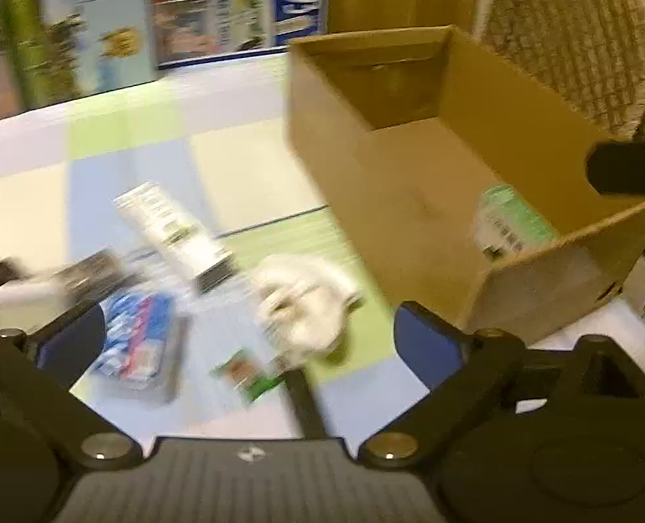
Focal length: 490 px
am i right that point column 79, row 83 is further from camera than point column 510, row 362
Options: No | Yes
Yes
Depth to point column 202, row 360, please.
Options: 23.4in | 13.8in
13.8in
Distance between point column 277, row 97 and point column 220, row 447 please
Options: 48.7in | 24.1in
24.1in
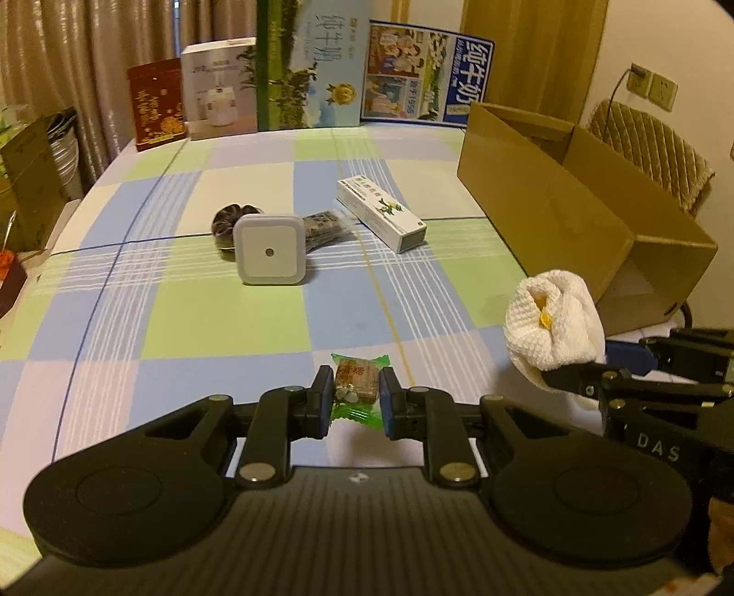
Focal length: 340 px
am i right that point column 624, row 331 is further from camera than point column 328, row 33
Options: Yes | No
No
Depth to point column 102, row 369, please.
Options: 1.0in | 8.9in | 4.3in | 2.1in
8.9in
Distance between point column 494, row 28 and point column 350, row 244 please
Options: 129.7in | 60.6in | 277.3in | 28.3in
28.3in
